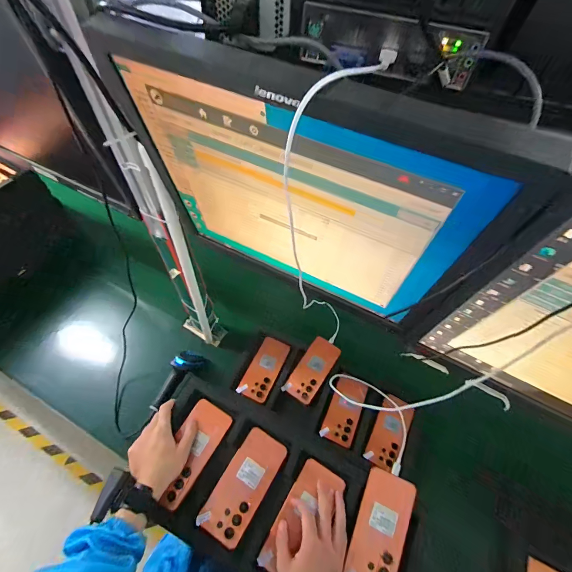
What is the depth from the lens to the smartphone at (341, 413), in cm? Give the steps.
Edge pixels: (355, 381), (334, 442)
Physical size parallel to the image plane ≈ 16.3 cm
Size in the image = √((355 - 334)² + (442 - 381)²) = 65 px
Focal length ≈ 310 px
Depth = focal length · physical size / size in the image = 310 · 16.3 / 65 = 77.7 cm
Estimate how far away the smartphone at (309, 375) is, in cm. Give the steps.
Edge pixels: (331, 343), (294, 398)
Physical size parallel to the image plane ≈ 17.6 cm
Size in the image = √((331 - 294)² + (398 - 343)²) = 66 px
Depth = focal length · physical size / size in the image = 310 · 17.6 / 66 = 82.7 cm
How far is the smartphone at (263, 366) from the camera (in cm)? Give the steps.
Edge pixels: (279, 341), (249, 398)
Physical size parallel to the image plane ≈ 17.6 cm
Size in the image = √((279 - 249)² + (398 - 341)²) = 64 px
Depth = focal length · physical size / size in the image = 310 · 17.6 / 64 = 85.2 cm
